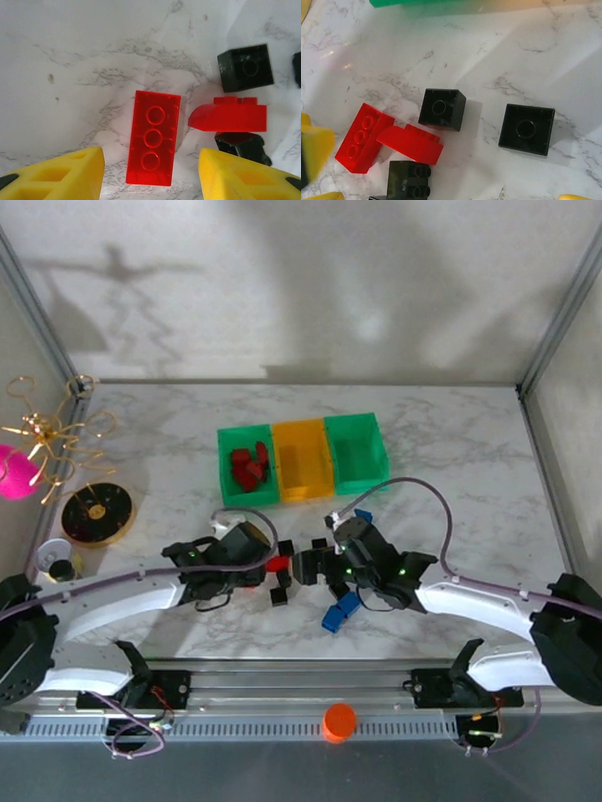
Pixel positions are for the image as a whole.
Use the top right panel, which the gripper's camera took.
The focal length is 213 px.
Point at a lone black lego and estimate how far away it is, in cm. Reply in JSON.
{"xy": [527, 128], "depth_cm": 14.4}
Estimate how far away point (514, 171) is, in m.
0.160
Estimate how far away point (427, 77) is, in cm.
21.7
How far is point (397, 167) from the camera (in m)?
0.167
